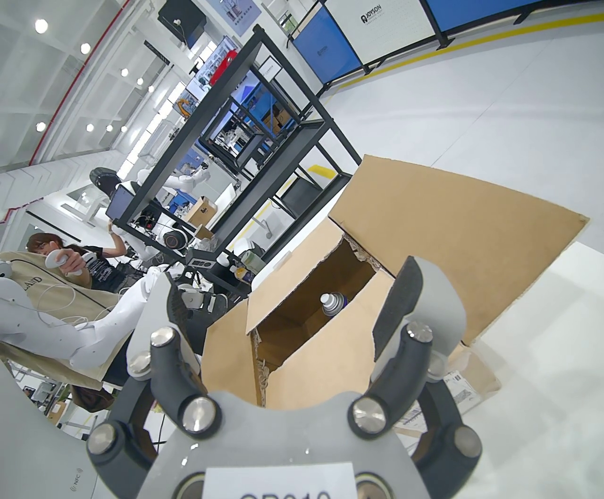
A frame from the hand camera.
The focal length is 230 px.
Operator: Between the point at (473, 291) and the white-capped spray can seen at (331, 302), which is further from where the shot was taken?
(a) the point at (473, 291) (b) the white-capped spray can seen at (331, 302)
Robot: (b)
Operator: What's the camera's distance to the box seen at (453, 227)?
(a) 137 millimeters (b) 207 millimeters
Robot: (b)
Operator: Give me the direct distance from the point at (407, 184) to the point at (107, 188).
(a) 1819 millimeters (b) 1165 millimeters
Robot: (a)
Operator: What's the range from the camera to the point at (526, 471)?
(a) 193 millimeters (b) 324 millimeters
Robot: (a)
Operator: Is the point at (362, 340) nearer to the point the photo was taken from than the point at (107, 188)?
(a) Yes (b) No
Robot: (a)
